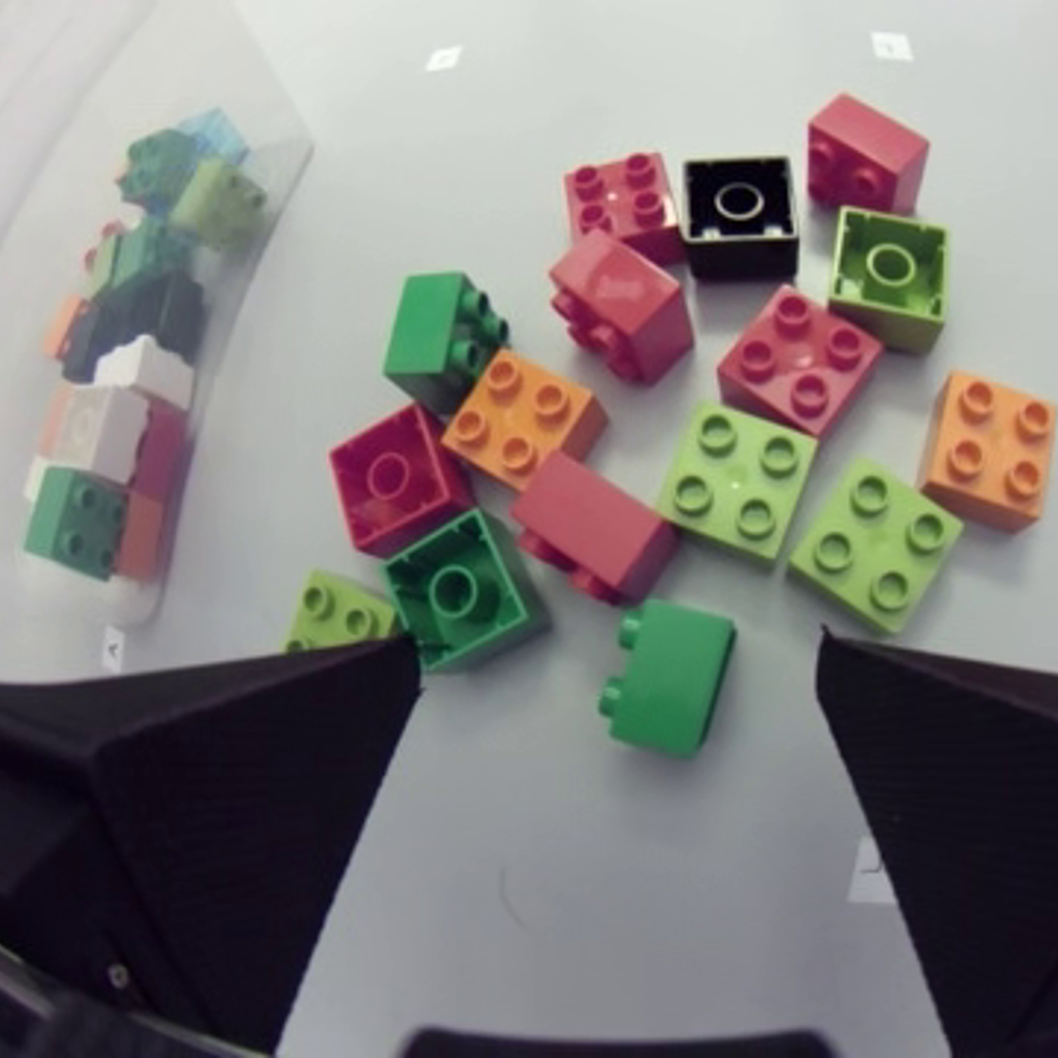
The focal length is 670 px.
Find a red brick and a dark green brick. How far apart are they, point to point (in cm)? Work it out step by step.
Red brick: at (595, 530), depth ≈ 14.8 cm
Dark green brick: at (674, 677), depth ≈ 13.5 cm
Gap across the image ≈ 3.5 cm
Depth gap = 14.8 - 13.5 = 1.3 cm
Total distance = √(gap across the image² + depth gap²) = √(3.5² + 1.3²) = 3.7 cm
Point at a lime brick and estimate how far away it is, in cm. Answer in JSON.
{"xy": [339, 612], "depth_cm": 16.9}
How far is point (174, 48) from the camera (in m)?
0.159
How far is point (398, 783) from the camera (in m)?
0.172
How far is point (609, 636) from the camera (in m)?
0.172
